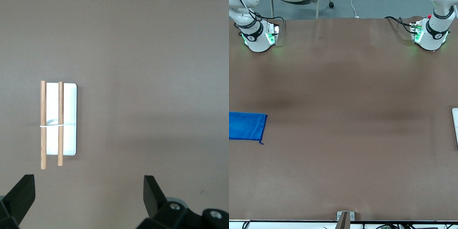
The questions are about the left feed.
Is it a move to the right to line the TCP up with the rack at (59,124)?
no
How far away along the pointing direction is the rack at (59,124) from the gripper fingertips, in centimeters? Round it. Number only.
36
